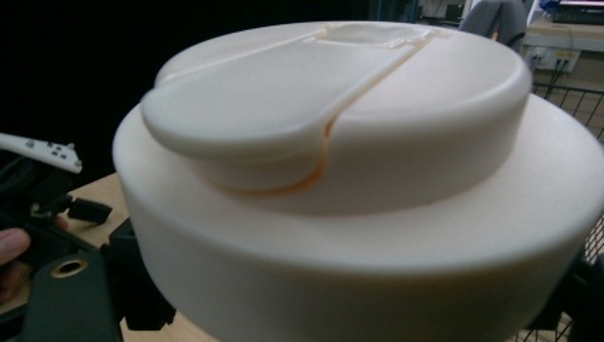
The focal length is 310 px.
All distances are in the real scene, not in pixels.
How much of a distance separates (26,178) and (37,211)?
0.03 meters

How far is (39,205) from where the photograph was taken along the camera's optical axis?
270 mm

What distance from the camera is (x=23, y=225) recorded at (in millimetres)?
251

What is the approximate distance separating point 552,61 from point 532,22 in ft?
0.96

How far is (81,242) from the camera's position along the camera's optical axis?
277mm

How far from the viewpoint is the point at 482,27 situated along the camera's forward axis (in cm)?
278.1

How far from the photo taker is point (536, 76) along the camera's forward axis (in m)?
1.27

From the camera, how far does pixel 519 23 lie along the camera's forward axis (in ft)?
9.18

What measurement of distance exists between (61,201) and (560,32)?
1.64m

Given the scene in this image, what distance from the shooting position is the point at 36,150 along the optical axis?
25.9 cm

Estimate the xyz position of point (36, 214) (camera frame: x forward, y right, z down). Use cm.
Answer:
(26.6, -23.0, 3.8)

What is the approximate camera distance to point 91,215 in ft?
1.19

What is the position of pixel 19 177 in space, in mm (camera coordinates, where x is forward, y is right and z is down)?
(249, -228, 5)

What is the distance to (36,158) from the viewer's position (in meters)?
0.26

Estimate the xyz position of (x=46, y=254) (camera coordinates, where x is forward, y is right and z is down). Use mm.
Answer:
(261, -217, 71)

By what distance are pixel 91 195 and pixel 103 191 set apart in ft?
0.05
